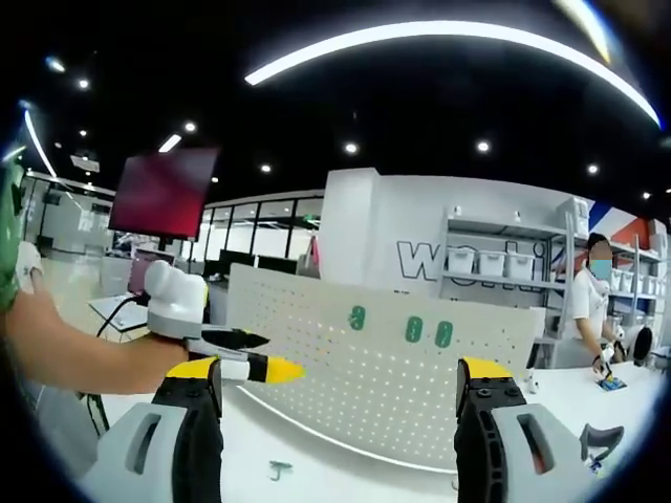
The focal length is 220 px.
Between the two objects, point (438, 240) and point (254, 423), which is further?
point (438, 240)

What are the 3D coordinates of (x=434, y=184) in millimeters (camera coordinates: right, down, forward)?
(1283, -1004, 2671)

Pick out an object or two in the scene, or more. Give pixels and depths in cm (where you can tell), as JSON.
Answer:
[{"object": "small green hook", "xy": [276, 469]}, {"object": "red screen", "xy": [163, 189], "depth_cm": 61.0}, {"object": "plate", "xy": [387, 376], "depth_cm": 35.2}, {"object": "person", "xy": [596, 304]}]

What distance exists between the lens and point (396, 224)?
2846 mm

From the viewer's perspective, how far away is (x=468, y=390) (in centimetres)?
7.3

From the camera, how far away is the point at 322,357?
41.6 cm

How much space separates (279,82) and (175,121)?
1905 mm

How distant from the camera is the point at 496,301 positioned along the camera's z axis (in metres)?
2.13

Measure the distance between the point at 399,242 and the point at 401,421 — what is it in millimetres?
2622

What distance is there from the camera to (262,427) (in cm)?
39.0

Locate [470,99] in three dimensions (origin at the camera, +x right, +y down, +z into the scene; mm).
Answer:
(1419, -1741, 1606)

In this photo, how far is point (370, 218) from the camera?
9.216ft

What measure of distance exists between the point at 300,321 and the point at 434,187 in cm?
282.5

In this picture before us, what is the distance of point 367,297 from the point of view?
1.267ft

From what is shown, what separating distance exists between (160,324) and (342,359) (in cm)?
32.5

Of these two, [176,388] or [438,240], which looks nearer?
[176,388]

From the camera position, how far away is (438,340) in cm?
32.0

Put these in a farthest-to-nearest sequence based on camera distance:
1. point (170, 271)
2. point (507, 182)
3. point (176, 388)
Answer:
point (507, 182) → point (170, 271) → point (176, 388)
